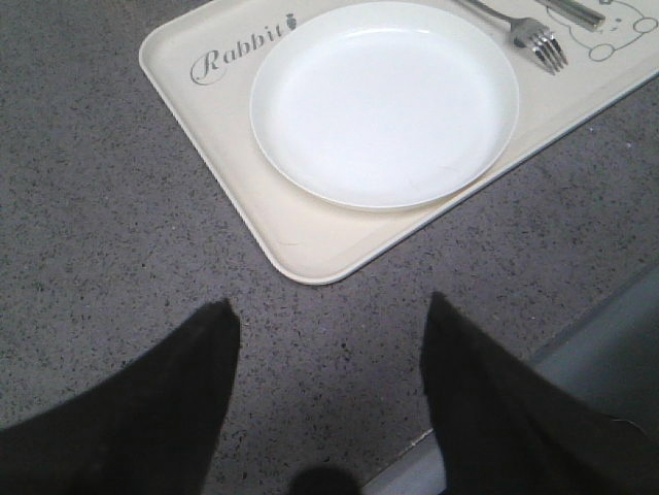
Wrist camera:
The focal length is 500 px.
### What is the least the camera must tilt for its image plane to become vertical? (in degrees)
64°

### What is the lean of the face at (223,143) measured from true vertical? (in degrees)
90°

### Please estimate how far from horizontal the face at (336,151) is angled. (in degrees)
1°

